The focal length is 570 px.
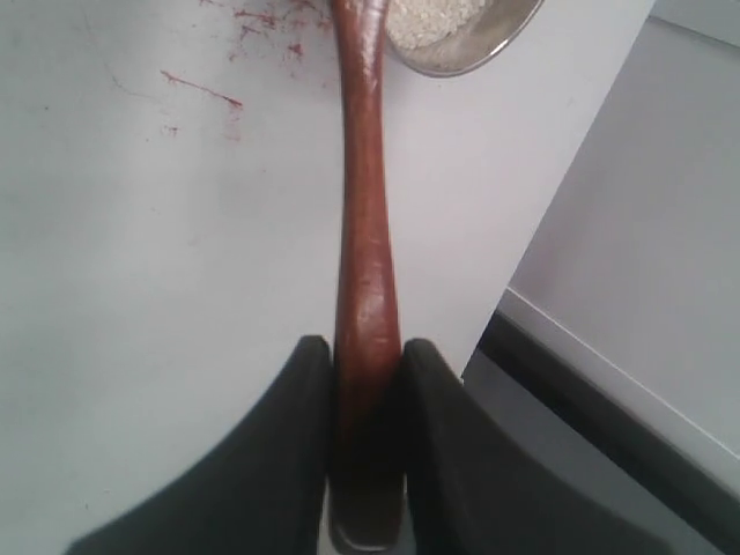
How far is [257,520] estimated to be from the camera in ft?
0.21

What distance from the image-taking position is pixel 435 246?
48.5 centimetres

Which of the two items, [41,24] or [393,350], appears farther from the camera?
[41,24]

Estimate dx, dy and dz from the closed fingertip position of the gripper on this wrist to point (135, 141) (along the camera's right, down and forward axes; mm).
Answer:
(-103, -82, 133)

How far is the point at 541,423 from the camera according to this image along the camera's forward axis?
92.7 cm

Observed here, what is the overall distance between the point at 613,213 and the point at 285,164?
64.2 cm

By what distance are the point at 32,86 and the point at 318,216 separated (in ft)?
0.59

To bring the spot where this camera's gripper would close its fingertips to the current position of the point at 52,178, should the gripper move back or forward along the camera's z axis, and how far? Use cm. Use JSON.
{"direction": "forward", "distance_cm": 11.5}

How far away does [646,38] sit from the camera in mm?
770

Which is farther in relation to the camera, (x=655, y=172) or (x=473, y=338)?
(x=655, y=172)

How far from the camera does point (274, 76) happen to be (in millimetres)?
288

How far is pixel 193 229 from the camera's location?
299mm

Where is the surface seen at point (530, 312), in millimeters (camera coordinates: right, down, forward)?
(264, 99, 929)

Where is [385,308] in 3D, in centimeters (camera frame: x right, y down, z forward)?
(0.3, 1.1, 10.9)

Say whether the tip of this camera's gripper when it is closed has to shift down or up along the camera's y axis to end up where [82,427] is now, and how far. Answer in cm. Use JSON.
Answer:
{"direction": "down", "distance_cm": 6.1}

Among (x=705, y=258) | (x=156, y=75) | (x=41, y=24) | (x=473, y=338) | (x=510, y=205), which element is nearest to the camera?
(x=41, y=24)

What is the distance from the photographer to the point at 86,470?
32.7 centimetres

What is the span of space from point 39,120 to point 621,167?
2.504 feet

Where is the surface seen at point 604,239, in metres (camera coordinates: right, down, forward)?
(0.345, -0.017, 0.837)

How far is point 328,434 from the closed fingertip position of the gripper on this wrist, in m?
0.03

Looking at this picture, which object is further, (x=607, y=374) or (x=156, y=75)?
(x=607, y=374)

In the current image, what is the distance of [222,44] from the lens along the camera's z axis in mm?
259

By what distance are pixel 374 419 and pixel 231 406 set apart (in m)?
0.32

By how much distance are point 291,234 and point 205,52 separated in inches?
4.99

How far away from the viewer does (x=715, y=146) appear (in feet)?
2.40

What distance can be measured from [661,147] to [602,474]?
1.594 ft

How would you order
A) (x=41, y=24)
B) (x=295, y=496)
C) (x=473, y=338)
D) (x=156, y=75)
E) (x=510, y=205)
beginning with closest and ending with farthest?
(x=295, y=496)
(x=41, y=24)
(x=156, y=75)
(x=510, y=205)
(x=473, y=338)
